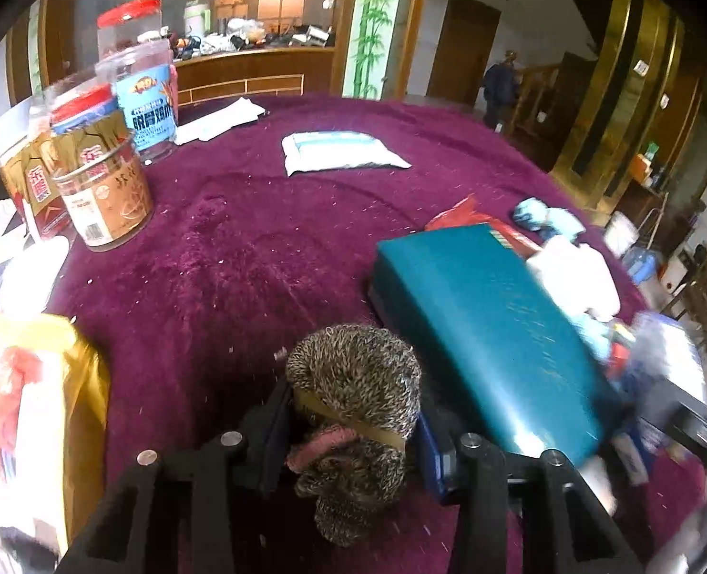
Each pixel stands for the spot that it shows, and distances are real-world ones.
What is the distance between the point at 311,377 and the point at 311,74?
1101 mm

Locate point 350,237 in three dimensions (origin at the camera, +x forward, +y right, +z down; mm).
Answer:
(223, -2, -38)

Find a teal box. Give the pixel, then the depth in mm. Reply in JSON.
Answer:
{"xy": [487, 331], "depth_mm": 116}

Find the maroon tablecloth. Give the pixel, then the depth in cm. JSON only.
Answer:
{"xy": [259, 245], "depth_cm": 20.4}

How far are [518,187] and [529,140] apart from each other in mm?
2856

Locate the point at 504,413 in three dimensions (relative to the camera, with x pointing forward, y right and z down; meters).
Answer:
(0.093, 0.057, 0.047)

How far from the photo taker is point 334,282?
0.192 meters

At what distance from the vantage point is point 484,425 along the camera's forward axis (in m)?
0.093

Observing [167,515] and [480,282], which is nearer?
[167,515]

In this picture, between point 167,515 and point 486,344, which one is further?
point 486,344

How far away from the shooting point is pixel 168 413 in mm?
120

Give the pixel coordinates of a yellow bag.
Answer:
[25, 407]

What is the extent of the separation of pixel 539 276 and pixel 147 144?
0.418m

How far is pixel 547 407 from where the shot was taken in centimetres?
9.5

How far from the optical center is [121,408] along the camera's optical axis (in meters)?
0.114

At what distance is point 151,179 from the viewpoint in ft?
0.845

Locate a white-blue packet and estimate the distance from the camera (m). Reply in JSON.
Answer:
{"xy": [340, 150], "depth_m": 0.302}

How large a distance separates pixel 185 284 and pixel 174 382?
0.070 metres

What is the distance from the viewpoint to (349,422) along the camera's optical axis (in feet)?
0.284

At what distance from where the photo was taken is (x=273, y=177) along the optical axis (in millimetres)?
269

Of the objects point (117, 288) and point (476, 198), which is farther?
point (476, 198)
